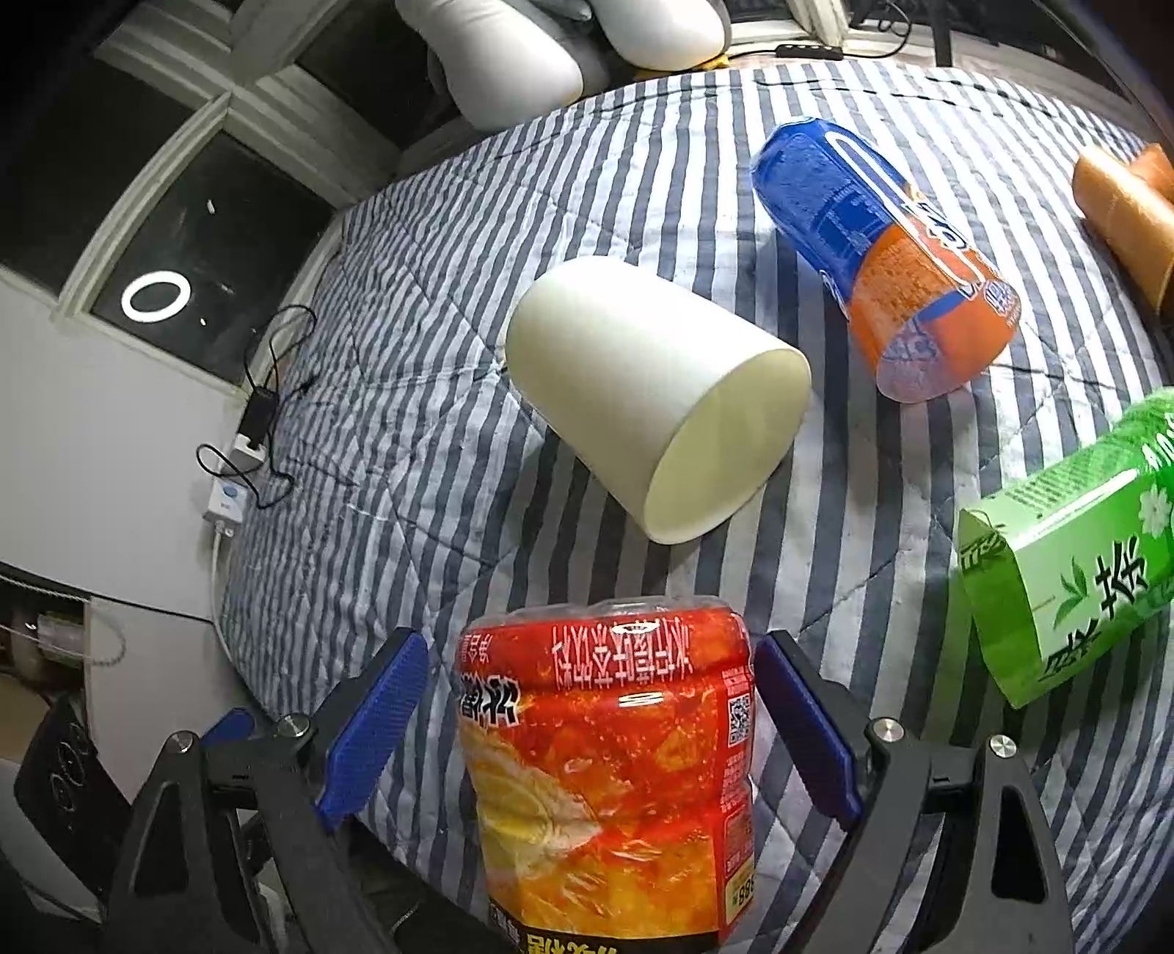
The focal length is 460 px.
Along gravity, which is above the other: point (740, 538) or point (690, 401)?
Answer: Point (690, 401) is higher.
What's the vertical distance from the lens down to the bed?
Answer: The camera is at 16.7 centimeters.
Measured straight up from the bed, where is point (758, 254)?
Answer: Its height is 0.0 centimeters.
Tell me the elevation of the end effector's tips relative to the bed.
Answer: The drop is 4.8 centimeters.
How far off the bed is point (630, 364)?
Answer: It's 7.0 centimeters up.
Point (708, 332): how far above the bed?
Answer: Its height is 6.8 centimeters.
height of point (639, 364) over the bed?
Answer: Its height is 7.0 centimeters.
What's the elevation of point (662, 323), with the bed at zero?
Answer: Its height is 6.9 centimeters.
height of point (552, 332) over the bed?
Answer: It's 6.6 centimeters up.
